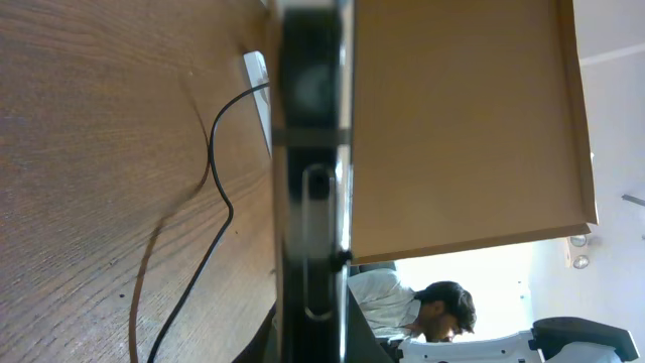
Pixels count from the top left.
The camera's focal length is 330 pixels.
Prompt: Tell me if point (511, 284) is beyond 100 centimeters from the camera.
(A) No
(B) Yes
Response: B

